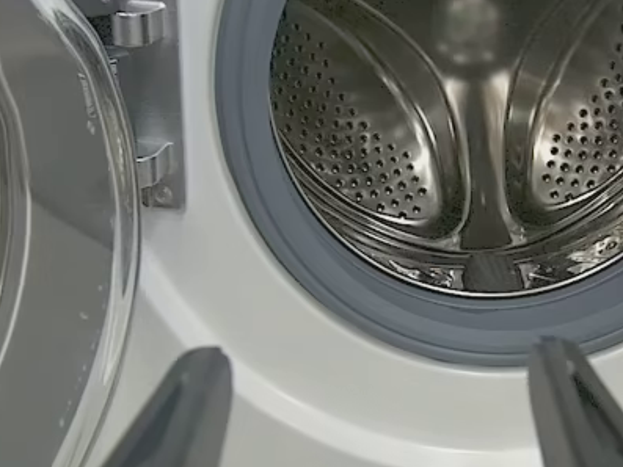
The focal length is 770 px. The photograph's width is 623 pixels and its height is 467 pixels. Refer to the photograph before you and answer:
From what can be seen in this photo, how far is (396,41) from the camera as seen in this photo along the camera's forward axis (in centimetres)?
67.1

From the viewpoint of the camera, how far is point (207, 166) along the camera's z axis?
16.13 inches

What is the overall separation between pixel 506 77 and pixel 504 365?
0.307 metres

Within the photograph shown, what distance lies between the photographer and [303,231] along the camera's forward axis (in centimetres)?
42.9

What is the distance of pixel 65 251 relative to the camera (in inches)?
11.80

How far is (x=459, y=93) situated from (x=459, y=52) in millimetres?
37

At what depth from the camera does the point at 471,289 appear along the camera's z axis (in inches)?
18.82

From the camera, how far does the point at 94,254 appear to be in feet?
0.965

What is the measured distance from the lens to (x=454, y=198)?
0.733 m

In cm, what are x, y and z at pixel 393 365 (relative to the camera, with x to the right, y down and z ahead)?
(4.9, 8.0, 46.7)

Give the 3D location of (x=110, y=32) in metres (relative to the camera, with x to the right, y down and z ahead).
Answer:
(-0.088, -0.089, 0.354)

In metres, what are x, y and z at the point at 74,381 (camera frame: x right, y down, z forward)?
(-0.089, 0.056, 0.307)

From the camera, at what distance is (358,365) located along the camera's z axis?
0.467 meters

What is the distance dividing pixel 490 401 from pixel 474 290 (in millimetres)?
70

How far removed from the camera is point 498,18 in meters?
0.651
